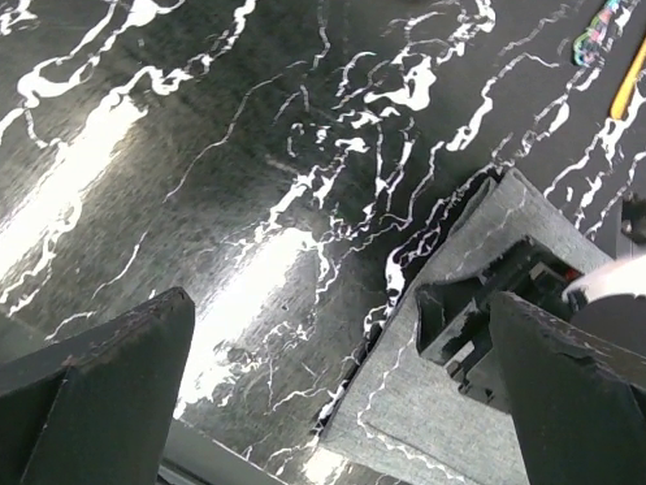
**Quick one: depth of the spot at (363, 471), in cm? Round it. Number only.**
40

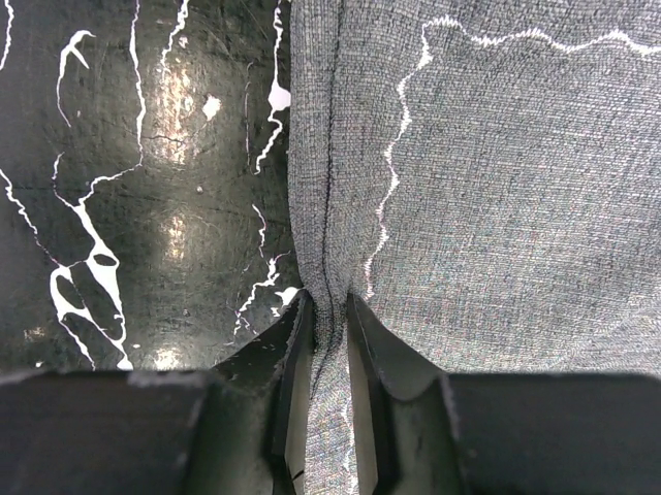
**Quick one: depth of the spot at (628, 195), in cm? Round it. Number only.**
14

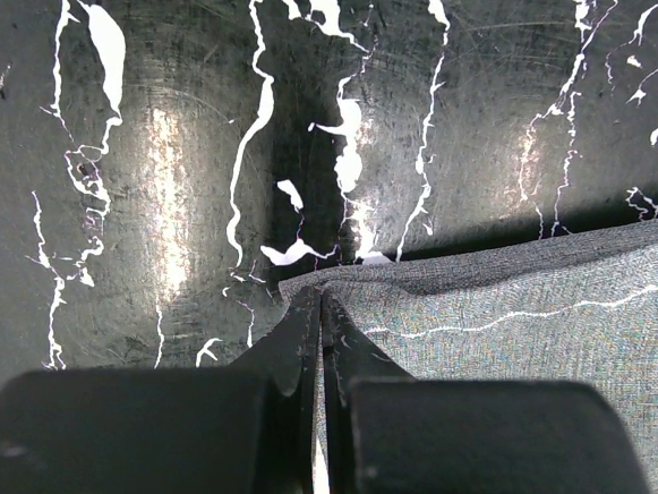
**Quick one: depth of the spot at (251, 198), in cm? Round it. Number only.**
14

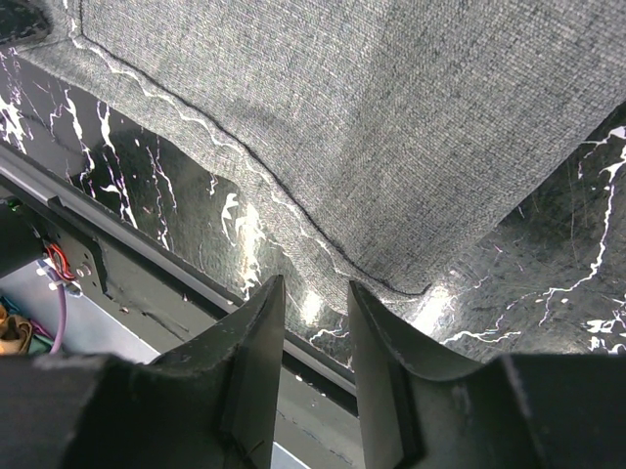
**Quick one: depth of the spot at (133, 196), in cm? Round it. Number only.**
28

